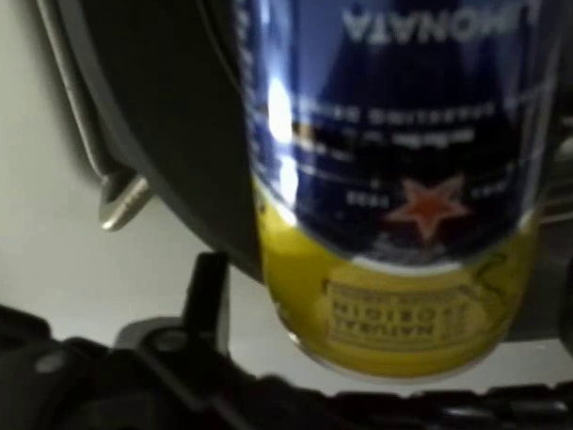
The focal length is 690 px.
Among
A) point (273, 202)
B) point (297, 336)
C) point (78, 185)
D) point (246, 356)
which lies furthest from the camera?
point (246, 356)

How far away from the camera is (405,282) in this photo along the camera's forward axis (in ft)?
0.394

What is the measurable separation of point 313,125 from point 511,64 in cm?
2.9

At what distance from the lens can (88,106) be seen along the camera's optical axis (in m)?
0.216

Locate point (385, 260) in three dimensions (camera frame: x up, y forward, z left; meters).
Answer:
(-0.008, 0.118, -0.017)

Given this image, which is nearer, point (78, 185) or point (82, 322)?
point (78, 185)

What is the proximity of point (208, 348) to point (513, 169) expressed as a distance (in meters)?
0.058

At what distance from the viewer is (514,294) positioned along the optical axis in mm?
136

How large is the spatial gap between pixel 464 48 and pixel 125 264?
0.597ft

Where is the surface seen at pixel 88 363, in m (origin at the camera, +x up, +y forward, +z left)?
(-0.024, 0.112, 0.032)

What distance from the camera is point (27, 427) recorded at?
94 mm

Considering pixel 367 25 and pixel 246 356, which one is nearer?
pixel 367 25

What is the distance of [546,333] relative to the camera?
18.6 centimetres

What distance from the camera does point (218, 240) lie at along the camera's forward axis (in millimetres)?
146

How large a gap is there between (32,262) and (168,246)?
0.165 feet

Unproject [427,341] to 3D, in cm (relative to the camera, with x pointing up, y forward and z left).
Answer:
(-2.4, 12.9, -2.6)

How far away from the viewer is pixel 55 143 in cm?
22.2

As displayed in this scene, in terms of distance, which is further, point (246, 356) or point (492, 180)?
point (246, 356)

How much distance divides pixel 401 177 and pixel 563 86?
0.100 ft

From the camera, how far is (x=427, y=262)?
0.117 m

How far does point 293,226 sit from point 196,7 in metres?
0.054

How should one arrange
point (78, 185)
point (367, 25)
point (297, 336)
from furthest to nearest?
1. point (78, 185)
2. point (297, 336)
3. point (367, 25)

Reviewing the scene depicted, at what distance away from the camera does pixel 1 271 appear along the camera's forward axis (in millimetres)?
247
